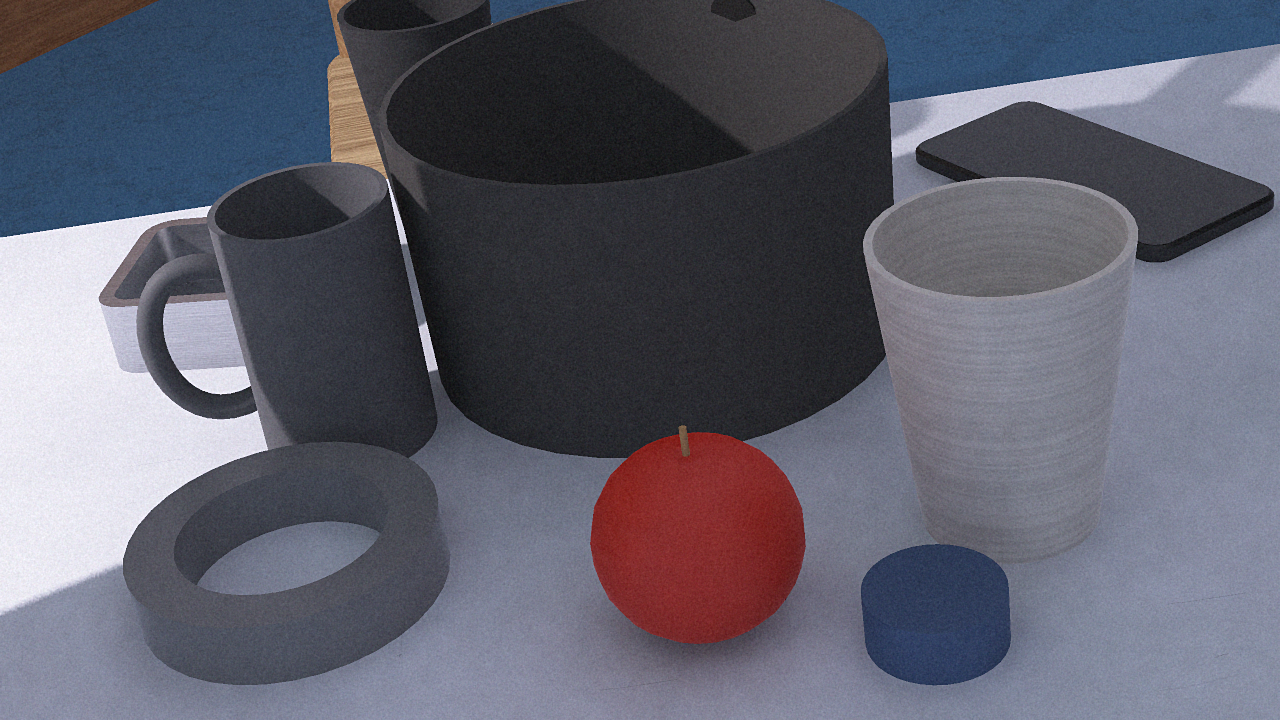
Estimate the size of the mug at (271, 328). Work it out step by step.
Physical size ≈ 10.5 cm
Endpoints: (142, 356), (411, 298)
Size in the image = √((411 - 142)² + (356 - 298)²) = 275 px
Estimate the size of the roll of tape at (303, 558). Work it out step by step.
Physical size ≈ 10.8 cm
Endpoints: (132, 602), (443, 524)
Size in the image = √((443 - 132)² + (602 - 524)²) = 321 px
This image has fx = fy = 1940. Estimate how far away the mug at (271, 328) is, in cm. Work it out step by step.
Depth = focal length × physical size / size in the image = 1940 × 10.5 / 275 = 74.1 cm
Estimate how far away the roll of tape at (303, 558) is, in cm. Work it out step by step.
Depth = focal length × physical size / size in the image = 1940 × 10.8 / 321 = 65.3 cm
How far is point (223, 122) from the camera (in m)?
3.339
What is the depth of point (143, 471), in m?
0.774
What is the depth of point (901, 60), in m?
3.184
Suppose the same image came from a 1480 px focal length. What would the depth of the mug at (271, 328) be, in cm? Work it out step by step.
Depth = focal length × physical size / size in the image = 1480 × 10.5 / 275 = 56.5 cm
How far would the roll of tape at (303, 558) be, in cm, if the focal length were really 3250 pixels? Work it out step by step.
Depth = focal length × physical size / size in the image = 3250 × 10.8 / 321 = 109.3 cm
